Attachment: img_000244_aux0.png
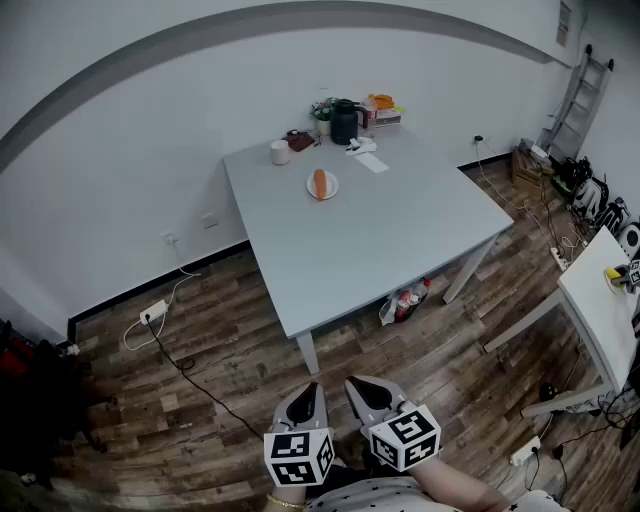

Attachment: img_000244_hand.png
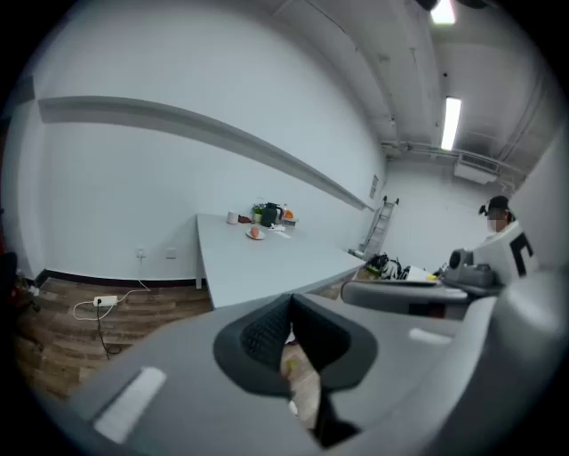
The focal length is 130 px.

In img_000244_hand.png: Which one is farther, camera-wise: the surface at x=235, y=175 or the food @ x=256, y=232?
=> The surface at x=235, y=175, it's more distant.
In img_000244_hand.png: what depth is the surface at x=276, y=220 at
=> It's 1294 millimetres away.
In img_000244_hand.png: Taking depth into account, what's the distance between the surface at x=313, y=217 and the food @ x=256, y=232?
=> Around 1241 millimetres, point to point.
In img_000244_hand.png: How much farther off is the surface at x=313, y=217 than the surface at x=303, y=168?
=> It's 392 millimetres farther away.
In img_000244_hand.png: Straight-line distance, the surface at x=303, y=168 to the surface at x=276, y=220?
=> Around 735 millimetres.
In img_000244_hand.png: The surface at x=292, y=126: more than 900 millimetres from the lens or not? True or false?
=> True
